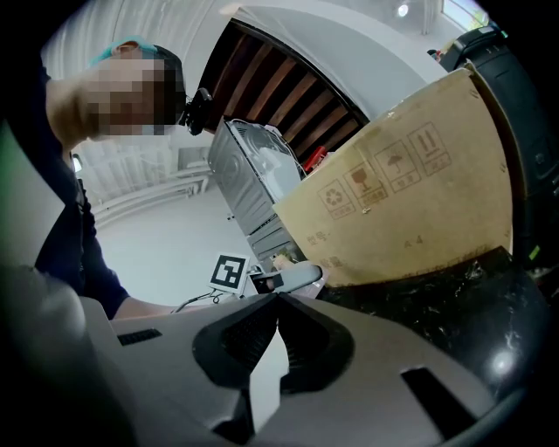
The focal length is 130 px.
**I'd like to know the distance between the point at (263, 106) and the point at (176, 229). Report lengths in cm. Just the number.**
225.9

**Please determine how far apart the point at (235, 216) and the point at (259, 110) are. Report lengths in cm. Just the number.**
127.9

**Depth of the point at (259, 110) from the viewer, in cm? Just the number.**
123.9

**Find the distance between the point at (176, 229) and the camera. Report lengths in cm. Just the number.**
194.1

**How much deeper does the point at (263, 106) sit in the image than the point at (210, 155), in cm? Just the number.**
17.9

